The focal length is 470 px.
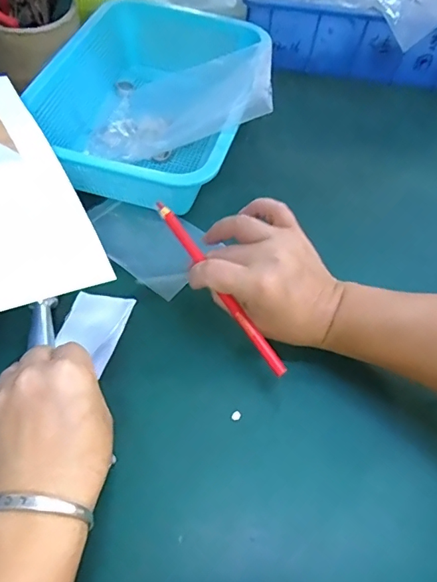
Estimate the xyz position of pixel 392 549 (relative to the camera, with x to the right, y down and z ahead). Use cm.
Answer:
(11.5, 17.1, 30.7)

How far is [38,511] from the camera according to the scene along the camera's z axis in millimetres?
235

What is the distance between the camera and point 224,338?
389 millimetres

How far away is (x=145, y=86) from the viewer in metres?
0.552

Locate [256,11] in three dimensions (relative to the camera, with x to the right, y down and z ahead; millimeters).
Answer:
(45, -330, 558)

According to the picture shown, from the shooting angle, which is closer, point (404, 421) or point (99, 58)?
point (404, 421)

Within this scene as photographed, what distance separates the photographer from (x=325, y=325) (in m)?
0.339

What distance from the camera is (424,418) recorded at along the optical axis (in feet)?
1.174

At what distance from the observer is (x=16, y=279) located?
33.0cm

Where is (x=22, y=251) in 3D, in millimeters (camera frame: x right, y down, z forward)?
(-140, -28, 340)

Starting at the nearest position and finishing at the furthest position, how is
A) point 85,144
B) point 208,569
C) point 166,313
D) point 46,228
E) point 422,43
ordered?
1. point 208,569
2. point 46,228
3. point 166,313
4. point 85,144
5. point 422,43

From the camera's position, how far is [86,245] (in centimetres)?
35.5

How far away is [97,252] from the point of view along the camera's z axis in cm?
35.6

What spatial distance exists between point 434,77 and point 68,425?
0.594 meters

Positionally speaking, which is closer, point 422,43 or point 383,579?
point 383,579

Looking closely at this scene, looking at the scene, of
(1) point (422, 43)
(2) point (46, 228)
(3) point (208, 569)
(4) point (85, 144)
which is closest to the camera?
(3) point (208, 569)

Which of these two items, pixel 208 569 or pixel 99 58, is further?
pixel 99 58

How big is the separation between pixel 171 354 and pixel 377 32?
17.92 inches

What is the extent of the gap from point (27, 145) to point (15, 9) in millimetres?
194

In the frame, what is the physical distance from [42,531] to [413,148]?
20.66 inches

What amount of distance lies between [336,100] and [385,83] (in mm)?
74

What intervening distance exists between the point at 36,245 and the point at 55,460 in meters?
0.163

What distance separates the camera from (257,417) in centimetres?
35.3
